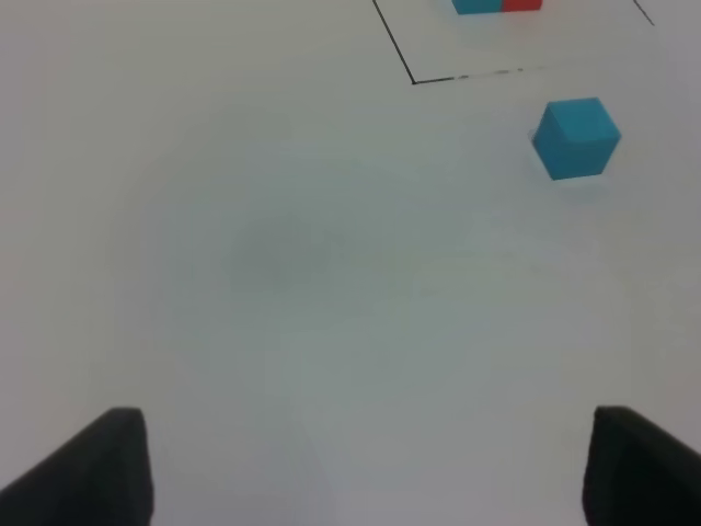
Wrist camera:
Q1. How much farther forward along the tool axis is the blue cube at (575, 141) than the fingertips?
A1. About 0.339 meters.

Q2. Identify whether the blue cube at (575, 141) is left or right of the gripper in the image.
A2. Pretty sure it's right.

